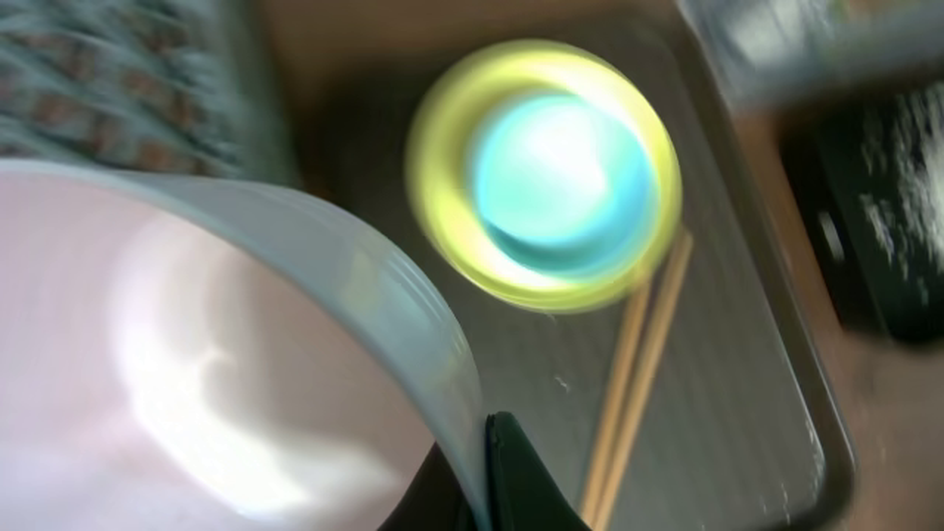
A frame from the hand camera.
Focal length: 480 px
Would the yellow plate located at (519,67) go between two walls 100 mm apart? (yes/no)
no
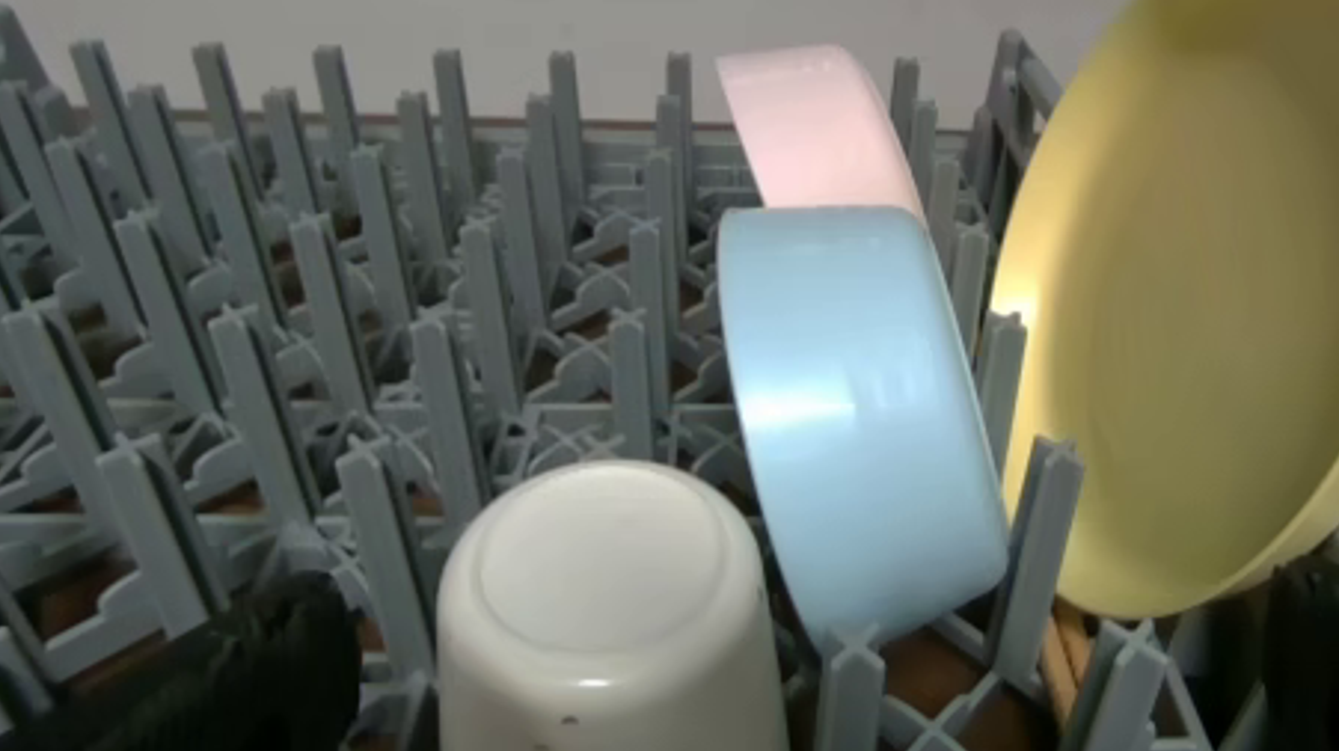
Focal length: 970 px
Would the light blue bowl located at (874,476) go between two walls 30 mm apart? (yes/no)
no
